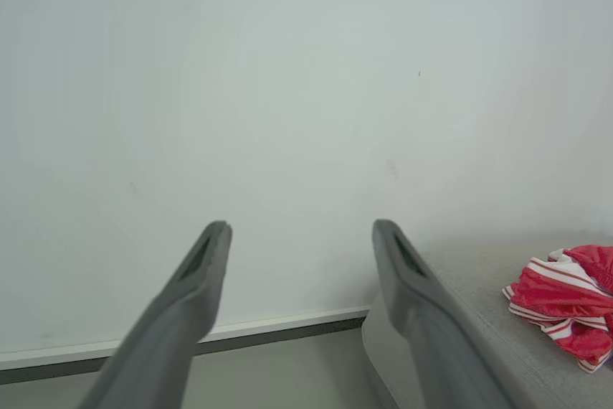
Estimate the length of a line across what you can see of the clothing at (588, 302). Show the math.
Actual size ≈ 15.6 cm
Edge pixels: (582, 246), (596, 369)
Apparent size = √((596 - 582)² + (369 - 246)²) = 124 px
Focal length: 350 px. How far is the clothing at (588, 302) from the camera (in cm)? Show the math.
Distance = focal length × actual size / apparent size = 350 × 15.6 / 124 = 44.0 cm
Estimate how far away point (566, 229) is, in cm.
103.1
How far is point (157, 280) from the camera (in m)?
0.592
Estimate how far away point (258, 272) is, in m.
0.670
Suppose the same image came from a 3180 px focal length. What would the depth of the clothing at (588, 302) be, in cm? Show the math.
Distance = focal length × actual size / apparent size = 3180 × 15.6 / 124 = 400.1 cm
